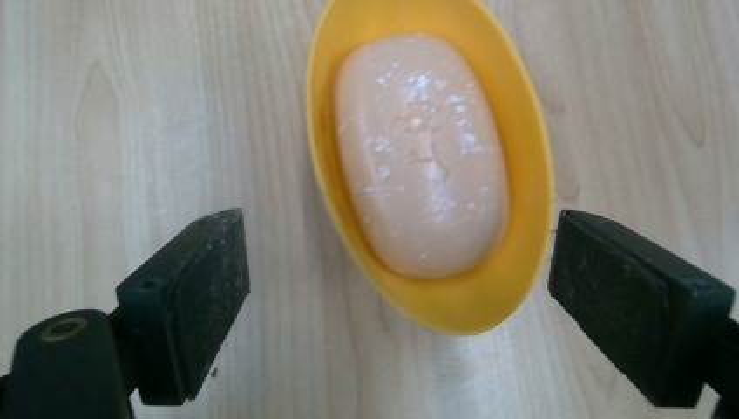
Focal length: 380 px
How far is the soap seen at (x=422, y=149) from me, looking through this camera? (Unit: centimetres)

12.8 centimetres from the camera.

Give me the range from the camera to point (x=657, y=25). (Unit: centimetres)

That's 18.4 centimetres.

What is the depth value of point (x=584, y=290)? (Unit: centimetres)

Roughly 8.3 centimetres.

At what distance from the camera does point (x=713, y=145) appear? (Unit: centimetres)

Depth: 17.6 centimetres.

